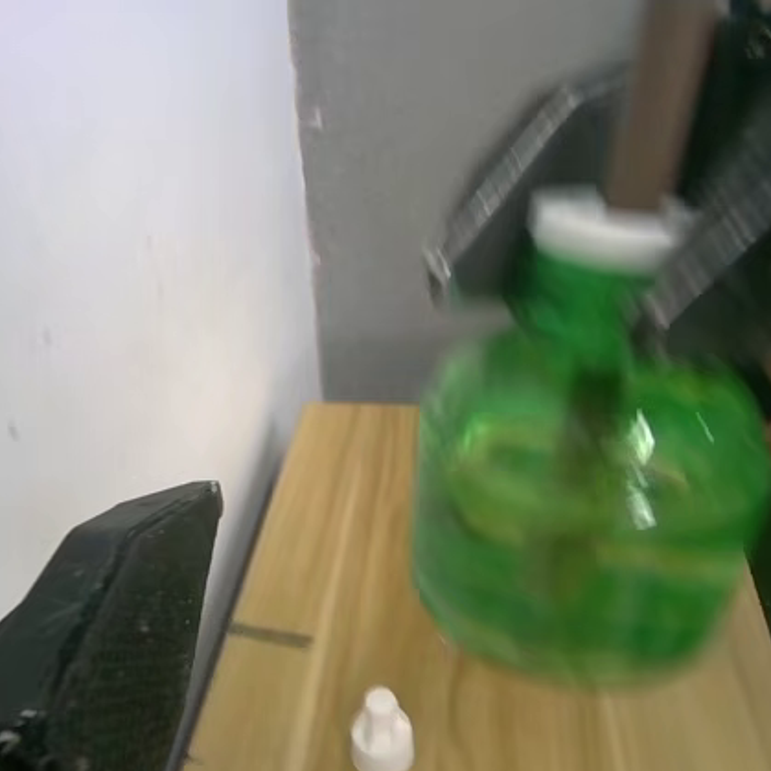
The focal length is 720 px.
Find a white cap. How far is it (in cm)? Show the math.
Location: (379, 735)
Endpoints: (352, 734), (411, 734)
Apparent size = 411 - 352 = 59 px
True size ≈ 2.5 cm
Depth = focal length × true size / apparent size = 720 × 2.5 / 59 = 30.5 cm
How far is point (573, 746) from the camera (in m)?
0.313
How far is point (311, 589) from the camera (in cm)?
40.1
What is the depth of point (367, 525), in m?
0.442
